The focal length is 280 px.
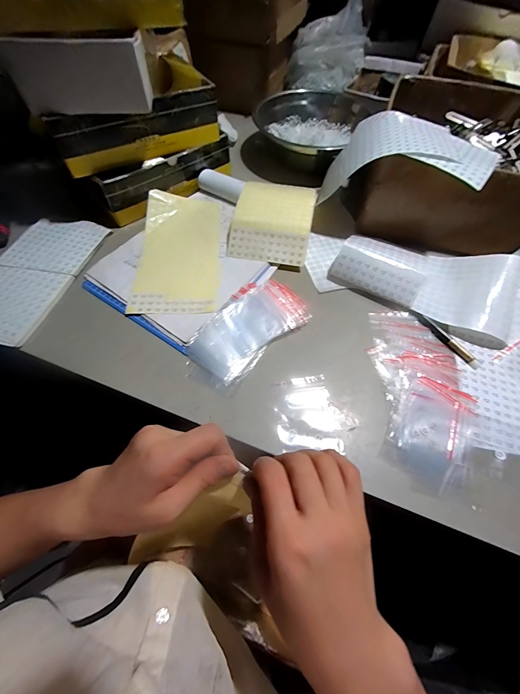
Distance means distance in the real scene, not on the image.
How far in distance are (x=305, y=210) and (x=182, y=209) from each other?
0.700ft

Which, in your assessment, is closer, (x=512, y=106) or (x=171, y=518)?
(x=171, y=518)

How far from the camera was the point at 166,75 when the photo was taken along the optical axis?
49.4cm

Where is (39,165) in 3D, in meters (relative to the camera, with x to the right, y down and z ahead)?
(-0.431, -0.355, 0.543)

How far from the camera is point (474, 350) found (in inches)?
14.77

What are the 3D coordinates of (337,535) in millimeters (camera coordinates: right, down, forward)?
(50, 122, 179)

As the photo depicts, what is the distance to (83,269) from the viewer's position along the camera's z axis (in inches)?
16.52

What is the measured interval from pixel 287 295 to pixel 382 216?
0.724 ft

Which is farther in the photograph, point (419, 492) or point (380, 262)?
point (380, 262)

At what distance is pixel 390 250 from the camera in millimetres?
423

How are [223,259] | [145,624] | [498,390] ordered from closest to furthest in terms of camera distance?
[145,624]
[498,390]
[223,259]

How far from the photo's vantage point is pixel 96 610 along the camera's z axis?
27.7 centimetres

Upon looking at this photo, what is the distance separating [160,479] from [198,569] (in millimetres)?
251

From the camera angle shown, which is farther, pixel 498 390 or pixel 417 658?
pixel 417 658

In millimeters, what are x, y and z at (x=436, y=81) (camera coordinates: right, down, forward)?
(322, -484, 506)

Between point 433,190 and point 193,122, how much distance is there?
0.383 meters

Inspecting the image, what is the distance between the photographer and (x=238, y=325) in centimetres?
37.3

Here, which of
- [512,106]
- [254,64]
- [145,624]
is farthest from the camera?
[254,64]

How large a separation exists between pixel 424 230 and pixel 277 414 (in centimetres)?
39.0

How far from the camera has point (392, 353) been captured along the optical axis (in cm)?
36.5

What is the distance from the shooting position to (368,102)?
1.935 ft

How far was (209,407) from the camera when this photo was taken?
1.087 feet

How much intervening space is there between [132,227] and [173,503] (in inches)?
17.34
